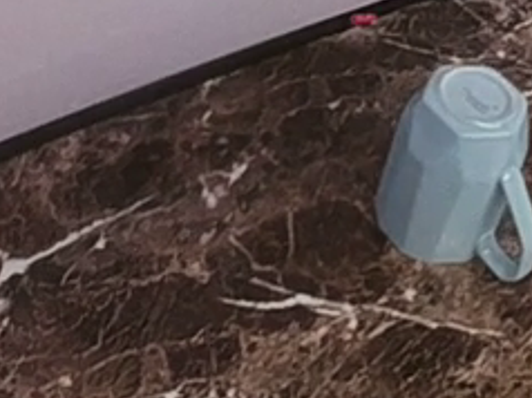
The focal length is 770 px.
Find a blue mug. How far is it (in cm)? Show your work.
Position in the image: (450, 186)
Edges: (392, 149), (525, 181)
Span in the image = sqrt((525 - 392)^2 + (181 - 149)^2) = 137 px
True span ≈ 7.9 cm
Depth = focal length * true span / span in the image = 770 * 7.9 / 137 = 44.4 cm
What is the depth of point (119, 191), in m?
0.484
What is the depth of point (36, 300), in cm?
42.0
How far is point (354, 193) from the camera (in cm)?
51.2
